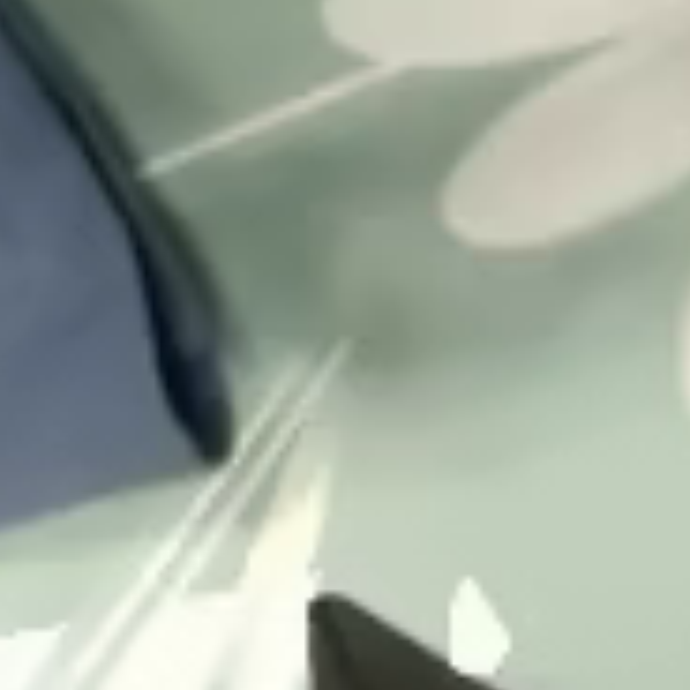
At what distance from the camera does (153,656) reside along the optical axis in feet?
0.769

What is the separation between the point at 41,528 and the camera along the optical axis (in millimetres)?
230

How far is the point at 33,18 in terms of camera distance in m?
0.185

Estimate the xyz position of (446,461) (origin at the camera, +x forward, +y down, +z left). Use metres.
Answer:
(0.200, 0.013, -0.011)

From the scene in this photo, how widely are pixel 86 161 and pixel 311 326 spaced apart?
0.103 ft

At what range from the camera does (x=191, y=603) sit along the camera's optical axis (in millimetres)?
227

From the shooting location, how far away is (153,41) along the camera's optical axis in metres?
0.182

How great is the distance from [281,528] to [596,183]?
0.063 meters

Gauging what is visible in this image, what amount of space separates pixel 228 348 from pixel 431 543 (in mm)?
34

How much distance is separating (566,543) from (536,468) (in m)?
0.011

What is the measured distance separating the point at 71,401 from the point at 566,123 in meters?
0.073

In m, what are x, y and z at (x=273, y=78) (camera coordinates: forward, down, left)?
(0.180, -0.028, 0.007)

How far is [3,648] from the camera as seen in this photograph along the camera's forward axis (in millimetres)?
246

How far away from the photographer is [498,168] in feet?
0.583

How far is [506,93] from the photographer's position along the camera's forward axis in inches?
6.81

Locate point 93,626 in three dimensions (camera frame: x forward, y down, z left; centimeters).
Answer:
(23.6, 3.9, 3.4)

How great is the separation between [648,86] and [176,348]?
65 millimetres

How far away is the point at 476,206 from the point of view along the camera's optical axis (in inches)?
7.12
